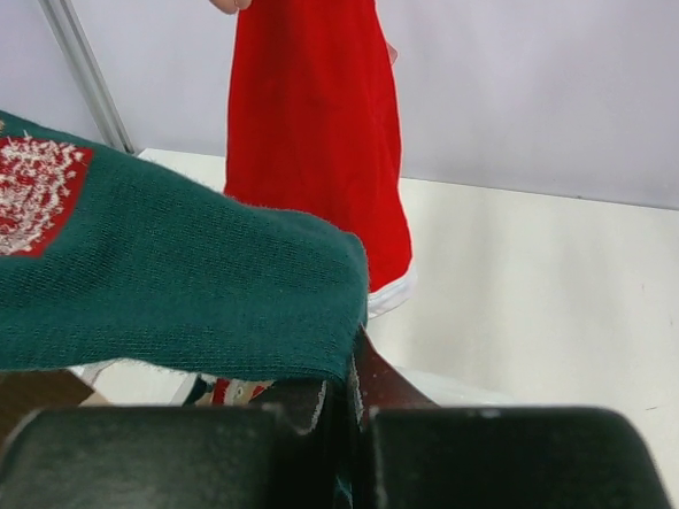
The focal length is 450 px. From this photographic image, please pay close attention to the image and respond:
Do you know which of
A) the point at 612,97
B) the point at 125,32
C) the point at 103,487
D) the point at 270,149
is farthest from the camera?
the point at 125,32

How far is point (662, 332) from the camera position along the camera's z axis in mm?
463

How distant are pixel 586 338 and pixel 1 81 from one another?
807mm

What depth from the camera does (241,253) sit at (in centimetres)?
11.7

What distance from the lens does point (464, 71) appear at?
590 millimetres

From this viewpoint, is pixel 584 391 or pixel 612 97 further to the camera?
pixel 612 97

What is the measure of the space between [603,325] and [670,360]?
0.217 feet

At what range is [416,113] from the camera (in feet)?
2.12

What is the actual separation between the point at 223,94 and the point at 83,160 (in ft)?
2.11

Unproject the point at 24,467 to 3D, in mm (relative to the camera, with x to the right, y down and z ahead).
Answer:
(-22, 15, 32)

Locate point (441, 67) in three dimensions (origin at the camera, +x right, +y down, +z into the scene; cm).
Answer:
(13.5, -24.8, 59.4)

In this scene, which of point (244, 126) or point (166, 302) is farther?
point (244, 126)

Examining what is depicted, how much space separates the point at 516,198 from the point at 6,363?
0.65 metres

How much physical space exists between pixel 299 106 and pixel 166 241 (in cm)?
17.0

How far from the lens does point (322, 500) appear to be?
6.3 cm

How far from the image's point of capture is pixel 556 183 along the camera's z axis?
0.65m

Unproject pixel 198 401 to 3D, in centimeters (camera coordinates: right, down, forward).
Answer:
(-10.1, 10.6, 32.0)

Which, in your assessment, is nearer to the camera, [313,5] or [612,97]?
[313,5]

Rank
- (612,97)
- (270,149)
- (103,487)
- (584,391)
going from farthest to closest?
(612,97)
(584,391)
(270,149)
(103,487)

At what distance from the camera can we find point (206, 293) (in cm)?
11.2

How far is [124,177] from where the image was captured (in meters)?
0.12

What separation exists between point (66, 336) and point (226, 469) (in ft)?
0.27

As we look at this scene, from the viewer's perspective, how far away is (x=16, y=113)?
64.8 centimetres
